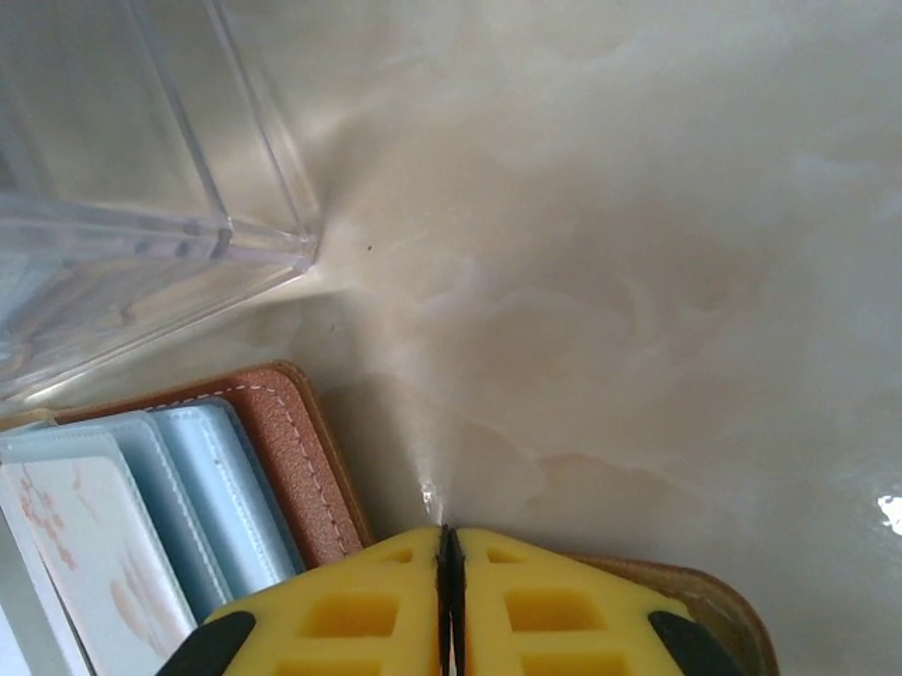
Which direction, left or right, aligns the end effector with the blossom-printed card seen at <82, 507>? left
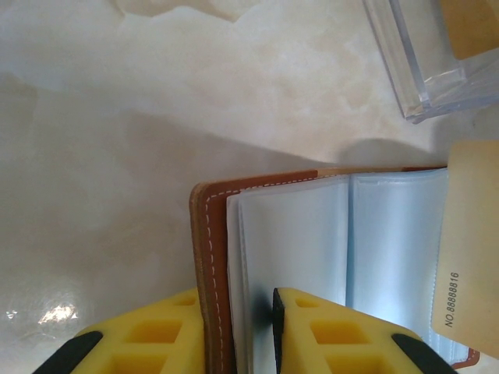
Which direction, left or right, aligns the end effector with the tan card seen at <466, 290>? right
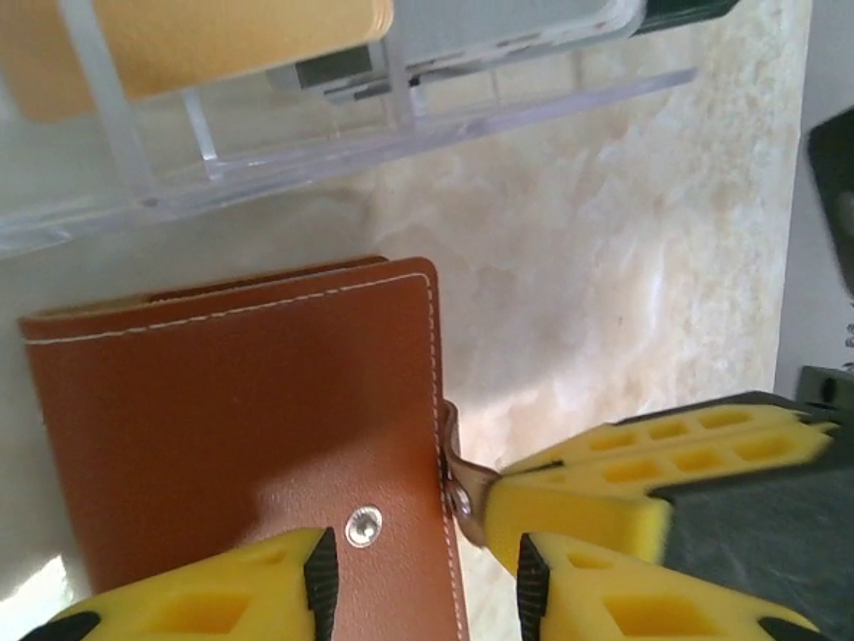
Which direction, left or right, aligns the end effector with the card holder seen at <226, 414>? left
